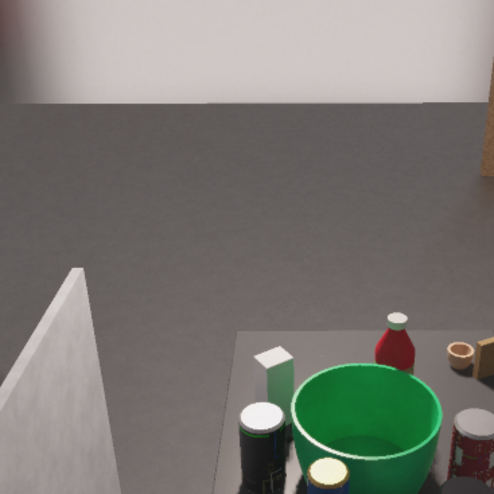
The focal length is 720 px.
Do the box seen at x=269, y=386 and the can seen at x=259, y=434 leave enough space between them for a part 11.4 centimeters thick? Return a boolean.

False

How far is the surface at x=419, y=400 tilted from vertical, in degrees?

3

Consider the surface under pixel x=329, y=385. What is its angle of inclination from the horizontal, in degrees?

87

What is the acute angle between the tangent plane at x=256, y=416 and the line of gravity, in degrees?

90

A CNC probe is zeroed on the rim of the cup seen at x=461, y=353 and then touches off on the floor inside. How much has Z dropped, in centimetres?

3.1

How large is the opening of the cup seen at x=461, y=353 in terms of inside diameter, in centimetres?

3.8

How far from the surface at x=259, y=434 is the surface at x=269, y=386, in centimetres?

14.1

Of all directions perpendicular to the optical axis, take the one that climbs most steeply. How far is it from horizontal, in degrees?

64

